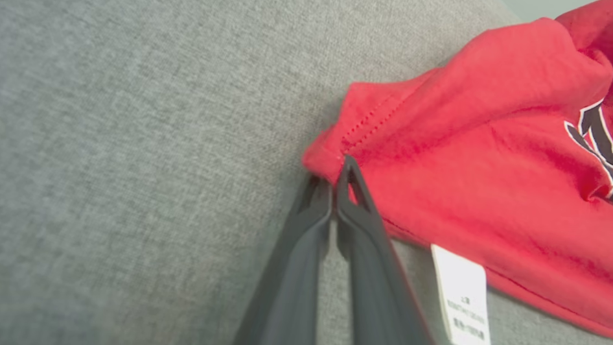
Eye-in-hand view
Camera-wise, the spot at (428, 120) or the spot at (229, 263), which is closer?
spot at (229, 263)
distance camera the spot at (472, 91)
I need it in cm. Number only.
13
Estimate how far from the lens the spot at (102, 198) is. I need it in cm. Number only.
8
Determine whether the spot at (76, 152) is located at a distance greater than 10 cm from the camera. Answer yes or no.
no
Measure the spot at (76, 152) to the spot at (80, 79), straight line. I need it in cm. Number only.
2
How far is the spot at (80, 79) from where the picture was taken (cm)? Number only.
8
